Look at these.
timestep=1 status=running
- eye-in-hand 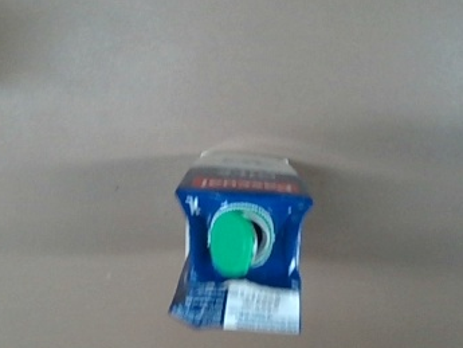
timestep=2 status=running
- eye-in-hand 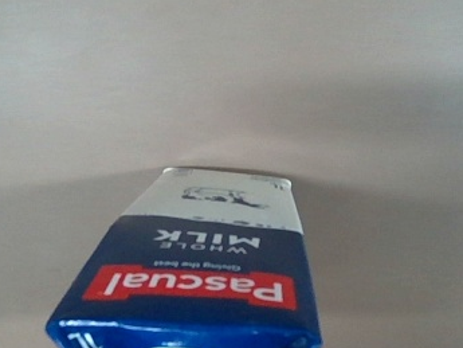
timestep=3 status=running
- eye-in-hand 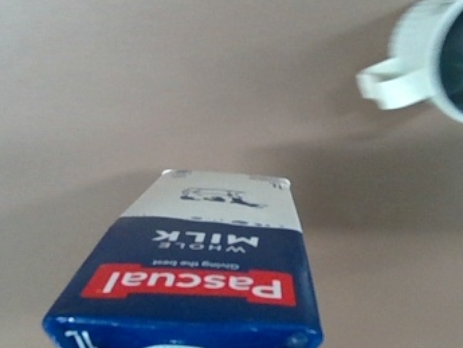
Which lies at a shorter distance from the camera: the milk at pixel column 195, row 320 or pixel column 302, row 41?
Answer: the milk at pixel column 195, row 320
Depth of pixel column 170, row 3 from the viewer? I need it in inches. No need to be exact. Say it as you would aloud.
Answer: fifteen inches
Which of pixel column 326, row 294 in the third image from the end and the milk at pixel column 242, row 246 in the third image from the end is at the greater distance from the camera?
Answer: pixel column 326, row 294 in the third image from the end
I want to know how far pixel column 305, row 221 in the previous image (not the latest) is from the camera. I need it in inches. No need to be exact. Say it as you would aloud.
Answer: thirteen inches
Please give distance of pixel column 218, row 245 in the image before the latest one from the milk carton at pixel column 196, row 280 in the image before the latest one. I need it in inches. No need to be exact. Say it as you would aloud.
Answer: one inch
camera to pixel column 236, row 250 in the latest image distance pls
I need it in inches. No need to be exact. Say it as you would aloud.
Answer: six inches
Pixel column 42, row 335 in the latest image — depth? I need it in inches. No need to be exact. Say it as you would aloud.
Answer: eighteen inches
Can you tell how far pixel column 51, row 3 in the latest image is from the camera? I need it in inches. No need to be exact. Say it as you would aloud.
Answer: fifteen inches
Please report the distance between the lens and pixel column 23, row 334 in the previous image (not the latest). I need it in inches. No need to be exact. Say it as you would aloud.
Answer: thirteen inches
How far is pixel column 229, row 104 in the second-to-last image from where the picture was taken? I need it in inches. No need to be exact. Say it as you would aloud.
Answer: twelve inches
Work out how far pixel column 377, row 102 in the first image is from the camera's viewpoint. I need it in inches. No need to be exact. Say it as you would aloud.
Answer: seventeen inches
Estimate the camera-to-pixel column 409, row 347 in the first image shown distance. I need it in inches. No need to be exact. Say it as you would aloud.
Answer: eighteen inches
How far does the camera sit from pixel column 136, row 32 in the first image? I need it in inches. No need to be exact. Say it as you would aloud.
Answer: seventeen inches
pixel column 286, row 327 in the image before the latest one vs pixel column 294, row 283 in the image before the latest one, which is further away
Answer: pixel column 294, row 283 in the image before the latest one
